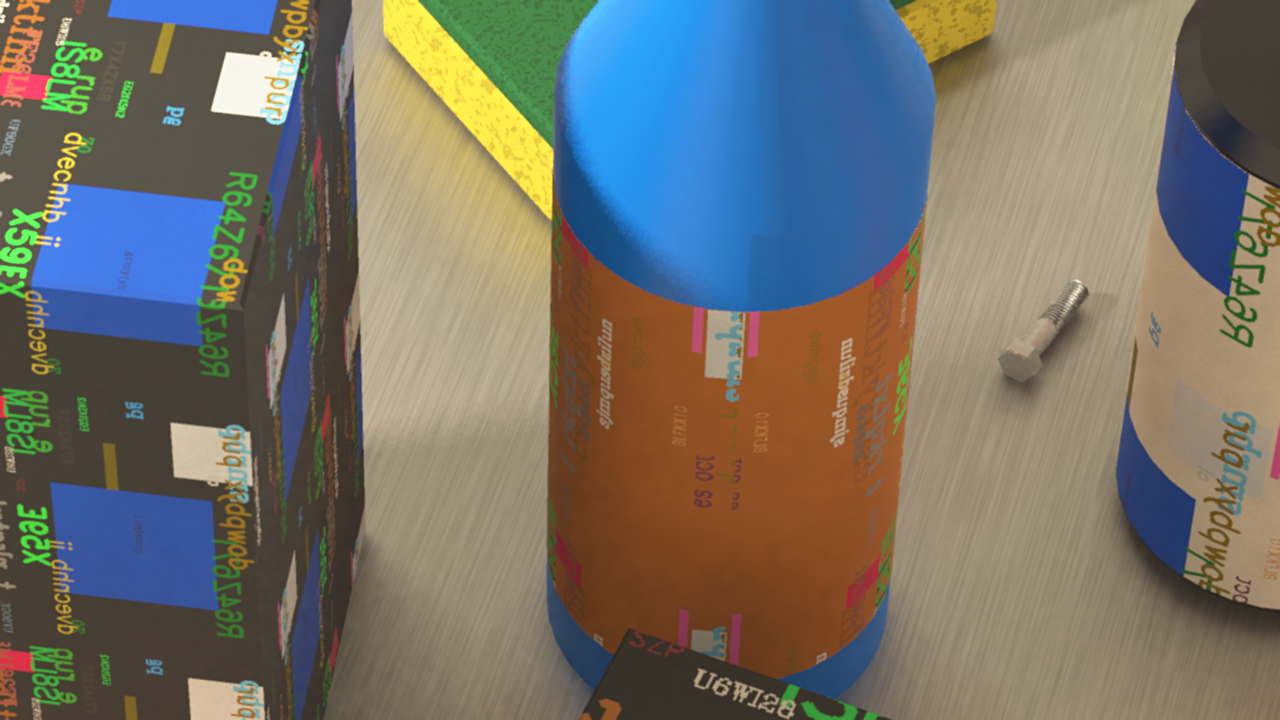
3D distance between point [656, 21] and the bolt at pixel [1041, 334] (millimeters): 194
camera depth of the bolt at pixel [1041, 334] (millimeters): 1025
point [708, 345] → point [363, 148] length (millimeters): 197
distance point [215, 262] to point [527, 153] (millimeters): 240
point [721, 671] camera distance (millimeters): 895
